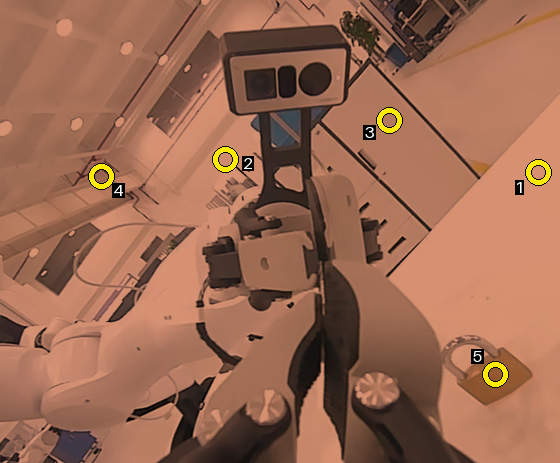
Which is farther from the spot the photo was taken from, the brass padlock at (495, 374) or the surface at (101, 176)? It would be the surface at (101, 176).
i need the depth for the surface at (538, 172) Roughly 47 cm.
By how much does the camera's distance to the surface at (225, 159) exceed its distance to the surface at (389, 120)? Close to 399 cm.
